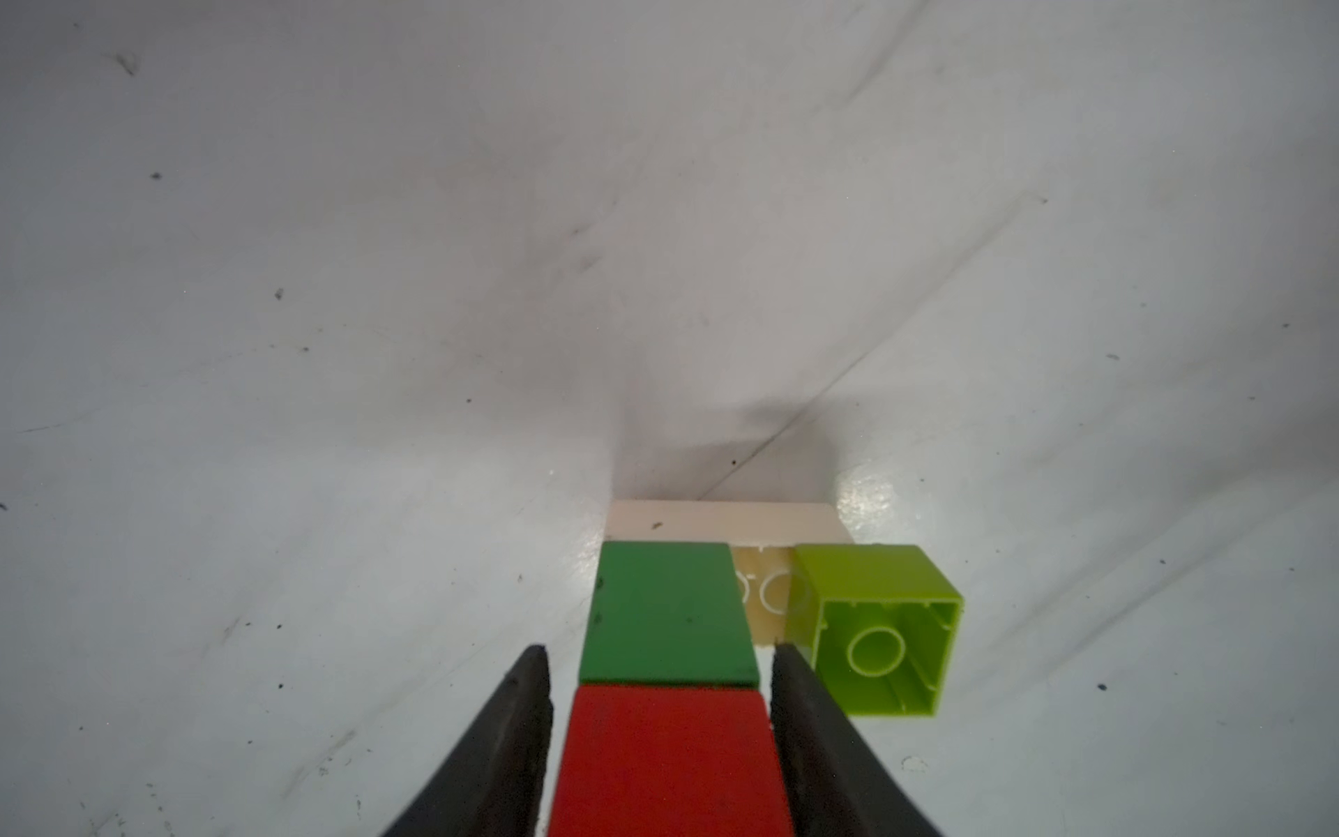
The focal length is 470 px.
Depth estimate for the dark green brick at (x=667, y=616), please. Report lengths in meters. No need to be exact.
approx. 0.09 m
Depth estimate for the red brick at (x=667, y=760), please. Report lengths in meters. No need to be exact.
approx. 0.07 m
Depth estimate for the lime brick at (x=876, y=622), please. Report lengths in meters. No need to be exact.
approx. 0.10 m
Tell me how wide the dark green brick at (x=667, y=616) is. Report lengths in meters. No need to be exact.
approx. 0.03 m
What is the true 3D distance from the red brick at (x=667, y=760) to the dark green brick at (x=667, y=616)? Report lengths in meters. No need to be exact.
approx. 0.03 m
